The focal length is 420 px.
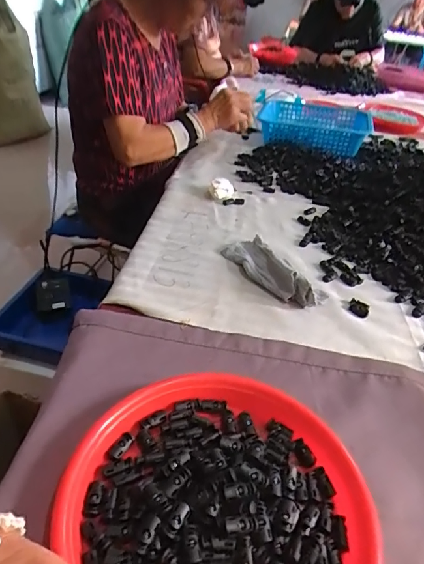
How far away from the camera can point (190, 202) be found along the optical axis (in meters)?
0.814

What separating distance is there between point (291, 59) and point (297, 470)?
207.1cm

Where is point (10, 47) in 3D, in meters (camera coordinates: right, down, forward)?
(-0.889, -1.035, 1.850)

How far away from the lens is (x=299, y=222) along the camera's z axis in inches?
32.09

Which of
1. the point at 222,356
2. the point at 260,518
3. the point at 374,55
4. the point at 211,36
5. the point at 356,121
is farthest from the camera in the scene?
the point at 374,55

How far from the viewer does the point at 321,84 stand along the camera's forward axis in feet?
5.982

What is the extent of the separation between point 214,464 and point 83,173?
867 mm

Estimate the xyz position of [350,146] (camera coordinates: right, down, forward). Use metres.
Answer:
(0.361, -0.353, 1.095)

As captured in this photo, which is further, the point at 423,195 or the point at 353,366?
the point at 423,195

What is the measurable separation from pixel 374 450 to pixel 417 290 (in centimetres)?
31.8

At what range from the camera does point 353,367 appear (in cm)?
50.9

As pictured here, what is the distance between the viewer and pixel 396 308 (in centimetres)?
62.9

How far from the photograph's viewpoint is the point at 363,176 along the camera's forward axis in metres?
0.923

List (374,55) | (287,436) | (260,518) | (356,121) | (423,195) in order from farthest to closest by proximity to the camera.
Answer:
(374,55)
(356,121)
(423,195)
(287,436)
(260,518)

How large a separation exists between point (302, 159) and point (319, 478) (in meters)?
0.816

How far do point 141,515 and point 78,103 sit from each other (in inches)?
29.47

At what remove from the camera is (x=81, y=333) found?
0.517 metres

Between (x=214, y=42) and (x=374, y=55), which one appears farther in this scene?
(x=374, y=55)

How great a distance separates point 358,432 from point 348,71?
1.862 metres

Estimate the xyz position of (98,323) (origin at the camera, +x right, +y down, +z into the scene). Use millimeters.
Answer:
(-142, 52, 528)

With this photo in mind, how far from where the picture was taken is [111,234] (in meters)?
1.203

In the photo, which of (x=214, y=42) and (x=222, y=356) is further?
(x=214, y=42)

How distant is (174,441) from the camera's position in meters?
0.399
